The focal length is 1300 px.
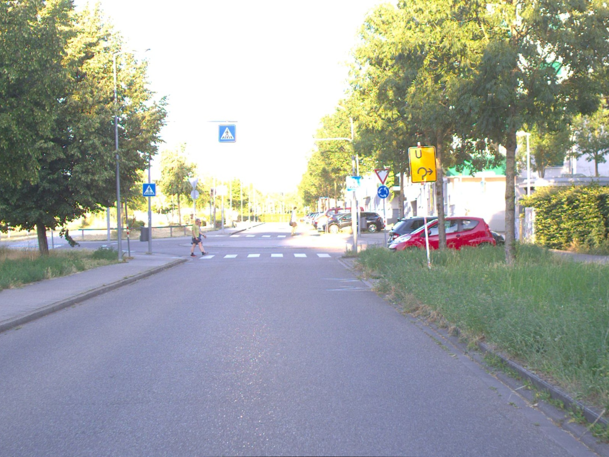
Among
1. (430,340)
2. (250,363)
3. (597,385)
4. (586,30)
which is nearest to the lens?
(597,385)

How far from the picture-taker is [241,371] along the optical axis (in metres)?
12.9

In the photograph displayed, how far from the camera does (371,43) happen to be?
38445mm

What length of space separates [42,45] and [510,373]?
55.6 ft

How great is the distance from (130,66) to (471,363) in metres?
33.1

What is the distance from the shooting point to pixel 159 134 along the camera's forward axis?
45.5 m

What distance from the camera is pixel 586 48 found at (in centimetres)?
2409

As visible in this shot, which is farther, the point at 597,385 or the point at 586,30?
the point at 586,30

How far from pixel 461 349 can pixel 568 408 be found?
17.9ft

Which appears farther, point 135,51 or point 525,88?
point 135,51

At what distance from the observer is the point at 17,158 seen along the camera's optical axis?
28513 millimetres

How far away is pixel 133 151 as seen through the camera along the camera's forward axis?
44.2 meters

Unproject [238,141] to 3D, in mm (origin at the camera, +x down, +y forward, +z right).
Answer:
(-3946, 59680, -3015)

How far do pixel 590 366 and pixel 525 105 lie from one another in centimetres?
1363

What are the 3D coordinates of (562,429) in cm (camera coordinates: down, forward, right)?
(144, 946, 187)

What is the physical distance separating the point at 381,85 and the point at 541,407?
2733 centimetres

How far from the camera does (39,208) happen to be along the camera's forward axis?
4521 centimetres

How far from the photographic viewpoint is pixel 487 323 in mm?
14823

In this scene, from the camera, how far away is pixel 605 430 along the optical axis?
8821 millimetres

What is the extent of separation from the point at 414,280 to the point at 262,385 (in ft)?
37.0

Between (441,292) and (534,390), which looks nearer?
(534,390)

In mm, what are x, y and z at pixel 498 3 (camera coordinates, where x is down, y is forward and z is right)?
(-4260, 24845, 3692)

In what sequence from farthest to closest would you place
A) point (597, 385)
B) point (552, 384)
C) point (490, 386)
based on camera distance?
1. point (490, 386)
2. point (552, 384)
3. point (597, 385)
